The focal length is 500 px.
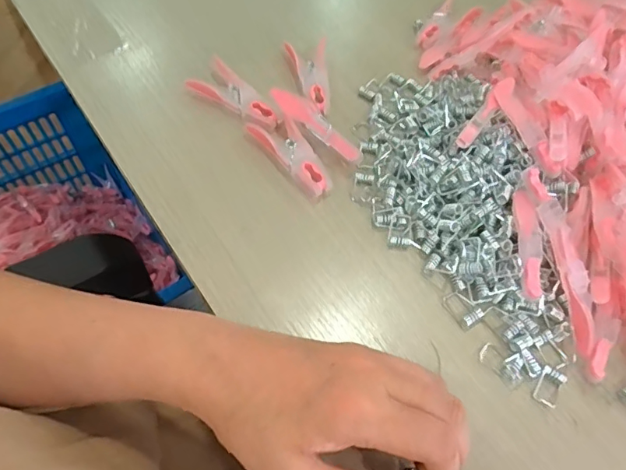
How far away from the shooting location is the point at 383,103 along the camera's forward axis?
39.1cm

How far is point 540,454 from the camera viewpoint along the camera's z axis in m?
0.270

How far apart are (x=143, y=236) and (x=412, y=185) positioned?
26.30 inches

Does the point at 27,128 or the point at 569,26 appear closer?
the point at 569,26

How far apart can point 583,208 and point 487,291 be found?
96 mm

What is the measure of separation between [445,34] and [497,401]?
309 mm

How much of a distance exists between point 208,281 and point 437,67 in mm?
255

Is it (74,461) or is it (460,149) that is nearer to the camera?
(74,461)

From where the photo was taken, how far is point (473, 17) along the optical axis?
451 millimetres

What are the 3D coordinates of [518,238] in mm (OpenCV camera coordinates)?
(131, 2, 316)

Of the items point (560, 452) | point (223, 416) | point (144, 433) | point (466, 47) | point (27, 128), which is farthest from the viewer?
point (27, 128)

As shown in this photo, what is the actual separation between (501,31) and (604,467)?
1.070 feet

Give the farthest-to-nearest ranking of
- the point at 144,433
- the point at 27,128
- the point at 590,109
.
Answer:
the point at 27,128 → the point at 590,109 → the point at 144,433

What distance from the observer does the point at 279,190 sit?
0.347 meters

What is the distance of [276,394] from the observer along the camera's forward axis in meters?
0.221

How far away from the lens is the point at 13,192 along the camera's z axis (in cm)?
83.8

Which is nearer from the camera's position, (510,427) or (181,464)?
(510,427)

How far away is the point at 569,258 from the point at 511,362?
72 millimetres

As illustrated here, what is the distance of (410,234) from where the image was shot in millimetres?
329

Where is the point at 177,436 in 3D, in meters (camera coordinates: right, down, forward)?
(-0.096, 0.143, 0.352)

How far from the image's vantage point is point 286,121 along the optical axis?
1.203ft

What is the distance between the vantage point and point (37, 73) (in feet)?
3.910

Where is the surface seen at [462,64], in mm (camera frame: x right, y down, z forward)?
(123, -140, 407)
